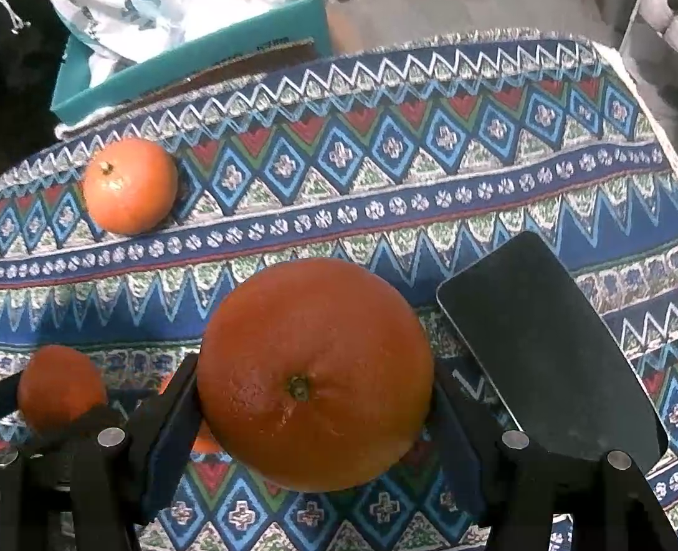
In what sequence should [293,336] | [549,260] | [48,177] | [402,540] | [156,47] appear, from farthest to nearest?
[156,47], [48,177], [549,260], [402,540], [293,336]

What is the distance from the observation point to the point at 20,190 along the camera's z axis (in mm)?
247

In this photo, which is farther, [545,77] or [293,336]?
[545,77]

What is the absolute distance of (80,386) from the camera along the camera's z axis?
0.455ft

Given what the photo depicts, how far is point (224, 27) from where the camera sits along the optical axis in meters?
0.332

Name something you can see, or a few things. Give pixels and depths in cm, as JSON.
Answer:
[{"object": "large orange", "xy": [313, 373], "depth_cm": 8.0}, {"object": "patterned tabletop", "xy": [453, 174], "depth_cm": 22.7}]

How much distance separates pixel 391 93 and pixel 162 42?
0.336 meters

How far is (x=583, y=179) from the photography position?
20.0 centimetres

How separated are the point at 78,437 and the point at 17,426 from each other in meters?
0.147

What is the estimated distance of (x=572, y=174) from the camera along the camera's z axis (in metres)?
0.204

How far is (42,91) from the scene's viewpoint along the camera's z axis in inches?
18.26

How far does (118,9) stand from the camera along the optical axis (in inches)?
13.16

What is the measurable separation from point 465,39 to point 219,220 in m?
0.220

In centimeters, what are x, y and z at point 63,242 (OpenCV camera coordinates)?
(-21.1, -2.4, 23.9)

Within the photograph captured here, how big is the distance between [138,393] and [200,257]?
0.094 metres

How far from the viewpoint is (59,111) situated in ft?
1.103

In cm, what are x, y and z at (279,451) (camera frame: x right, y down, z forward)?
(-1.3, 4.0, 8.0)

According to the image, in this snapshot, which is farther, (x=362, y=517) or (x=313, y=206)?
(x=313, y=206)
